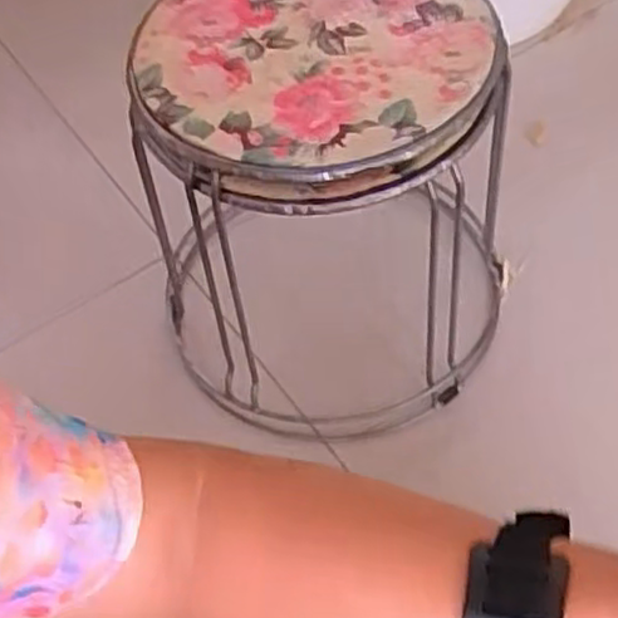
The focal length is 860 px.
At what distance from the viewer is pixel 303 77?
0.634m

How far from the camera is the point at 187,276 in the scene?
93.4 cm

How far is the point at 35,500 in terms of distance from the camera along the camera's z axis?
11.06 inches

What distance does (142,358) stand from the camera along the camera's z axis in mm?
910

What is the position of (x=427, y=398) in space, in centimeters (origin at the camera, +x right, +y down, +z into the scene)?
(11.6, 8.8, 83.9)

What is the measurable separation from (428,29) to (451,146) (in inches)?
4.09

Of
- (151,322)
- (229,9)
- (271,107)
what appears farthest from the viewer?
(151,322)

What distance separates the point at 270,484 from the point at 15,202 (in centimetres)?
153.0

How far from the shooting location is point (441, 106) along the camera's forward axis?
60.7 cm

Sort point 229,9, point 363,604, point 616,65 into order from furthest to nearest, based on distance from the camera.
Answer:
point 616,65 > point 229,9 > point 363,604

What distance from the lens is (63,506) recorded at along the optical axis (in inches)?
11.41

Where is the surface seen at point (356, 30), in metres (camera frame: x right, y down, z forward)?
(0.036, -0.213, 0.665)

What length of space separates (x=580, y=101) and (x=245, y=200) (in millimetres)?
737

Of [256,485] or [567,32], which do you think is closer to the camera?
[256,485]

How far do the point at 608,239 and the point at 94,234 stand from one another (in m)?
1.084

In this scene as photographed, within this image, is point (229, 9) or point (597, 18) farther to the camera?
point (597, 18)

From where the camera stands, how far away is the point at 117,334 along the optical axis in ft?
3.000

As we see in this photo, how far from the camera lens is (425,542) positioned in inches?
12.94

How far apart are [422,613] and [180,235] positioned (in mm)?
707

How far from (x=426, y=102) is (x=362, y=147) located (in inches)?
2.34

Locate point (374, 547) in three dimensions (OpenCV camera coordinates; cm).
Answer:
(2.6, 9.2, 33.3)

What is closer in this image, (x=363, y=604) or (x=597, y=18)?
(x=363, y=604)

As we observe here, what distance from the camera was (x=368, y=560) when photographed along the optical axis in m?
0.332
